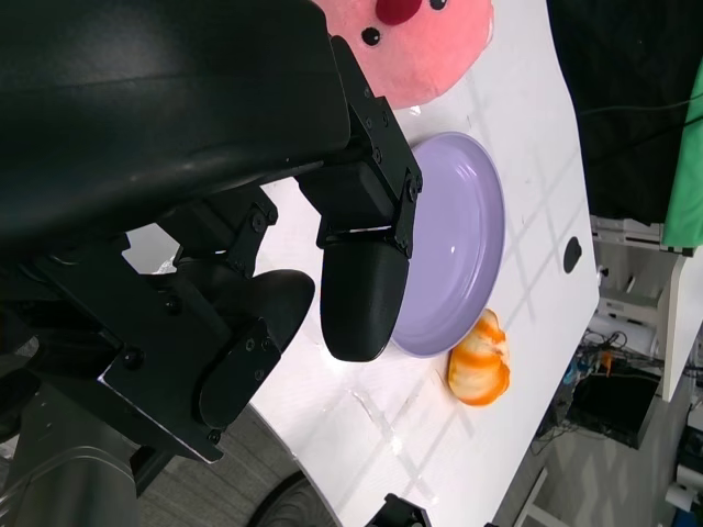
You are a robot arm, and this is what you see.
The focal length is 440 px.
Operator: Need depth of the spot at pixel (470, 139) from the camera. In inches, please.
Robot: 15.7 in
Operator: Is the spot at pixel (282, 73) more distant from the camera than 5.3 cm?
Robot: yes
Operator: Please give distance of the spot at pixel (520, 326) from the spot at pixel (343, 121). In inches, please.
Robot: 22.3 in
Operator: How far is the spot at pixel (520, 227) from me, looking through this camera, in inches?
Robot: 21.3 in
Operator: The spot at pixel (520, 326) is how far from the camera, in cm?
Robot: 59.7 cm
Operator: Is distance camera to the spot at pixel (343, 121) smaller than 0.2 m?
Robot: yes
